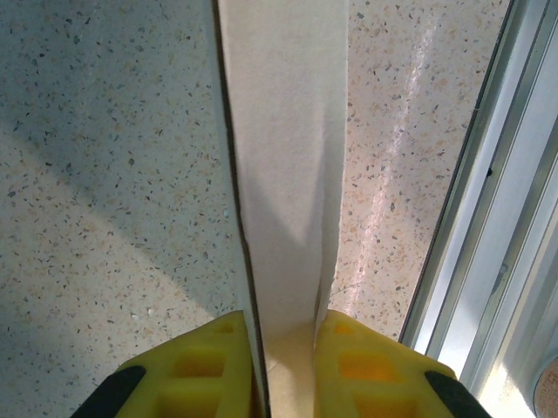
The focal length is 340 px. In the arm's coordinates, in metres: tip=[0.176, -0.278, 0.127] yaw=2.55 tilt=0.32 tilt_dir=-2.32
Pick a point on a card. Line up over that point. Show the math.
Card: at (288, 165)
Spot straight below the gripper: (283, 333)
Gap right in the picture: about 0.000 m
Gap up in the picture: about 0.047 m
Picture right, in the arm's axes = (cos(yaw), sin(yaw)) = (cos(2.55), sin(2.55)) = (-0.830, 0.558)
Picture up, in the arm's axes = (-sin(yaw), cos(yaw)) = (-0.558, -0.830)
Move = gap right * picture right + gap up * picture up = 0.000 * (-0.830, 0.558) + 0.047 * (-0.558, -0.830) = (-0.026, -0.039) m
New position = tip + move = (0.176, -0.278) + (-0.026, -0.039) = (0.150, -0.317) m
Distance to move = sqrt((-0.026)^2 + (-0.039)^2) = 0.047 m
Lined up before the move (within 0.02 m)? 0.047 >= 0.02, so no
